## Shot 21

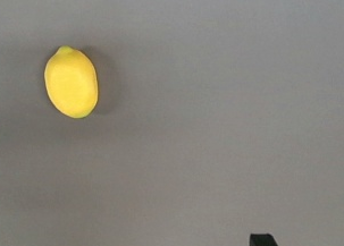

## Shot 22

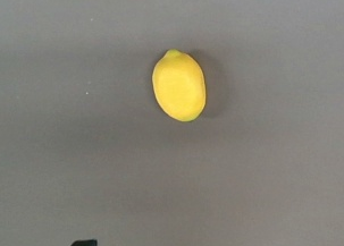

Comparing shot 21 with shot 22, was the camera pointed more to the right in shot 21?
yes
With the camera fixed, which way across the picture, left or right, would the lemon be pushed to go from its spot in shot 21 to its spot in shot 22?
right
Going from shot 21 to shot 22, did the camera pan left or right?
left
